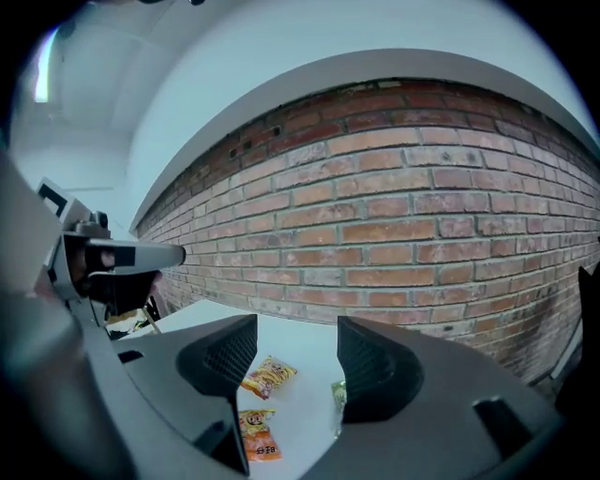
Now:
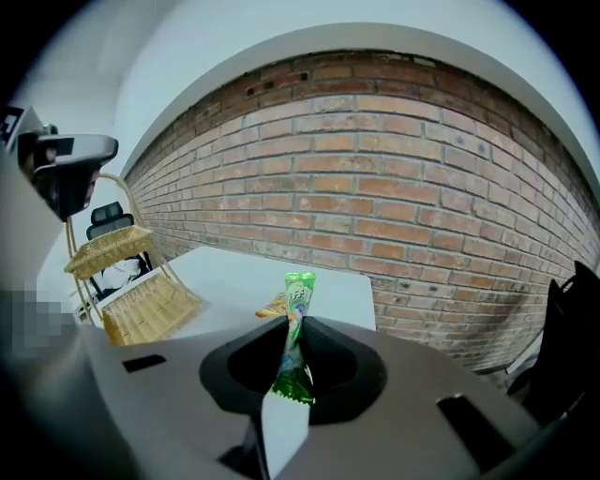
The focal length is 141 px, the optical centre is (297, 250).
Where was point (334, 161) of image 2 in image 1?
[314, 213]
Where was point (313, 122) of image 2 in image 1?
[290, 177]
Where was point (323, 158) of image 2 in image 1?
[304, 212]
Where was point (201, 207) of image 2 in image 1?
[200, 263]
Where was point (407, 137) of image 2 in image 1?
[387, 171]
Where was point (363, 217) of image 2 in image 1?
[353, 267]
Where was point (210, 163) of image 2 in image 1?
[205, 222]
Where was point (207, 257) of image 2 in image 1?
[206, 312]
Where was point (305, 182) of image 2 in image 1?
[289, 238]
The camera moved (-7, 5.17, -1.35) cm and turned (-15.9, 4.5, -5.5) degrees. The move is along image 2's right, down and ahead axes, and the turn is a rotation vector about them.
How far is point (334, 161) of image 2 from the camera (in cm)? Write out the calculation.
Match in image 1: (314, 213)
Lens distortion: too large to triangulate
Depth ≈ 35.0 cm
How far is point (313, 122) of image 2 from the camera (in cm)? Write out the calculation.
Match in image 1: (290, 177)
Lens distortion: too large to triangulate
Depth ≈ 32.2 cm
